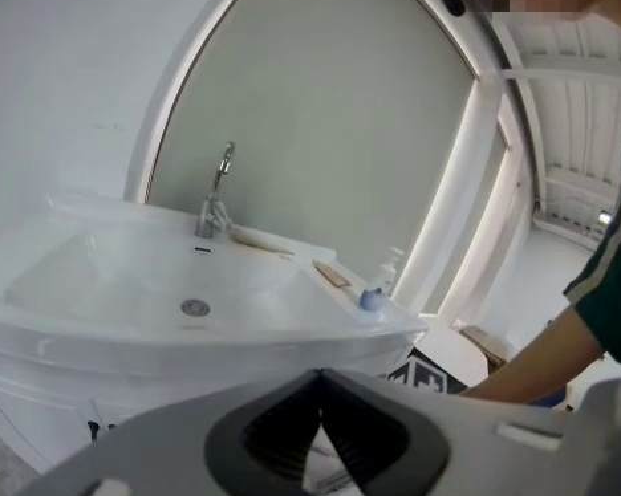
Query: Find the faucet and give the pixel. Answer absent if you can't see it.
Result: column 207, row 219
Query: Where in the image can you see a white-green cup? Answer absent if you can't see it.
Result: absent
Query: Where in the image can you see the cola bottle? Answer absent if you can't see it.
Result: absent
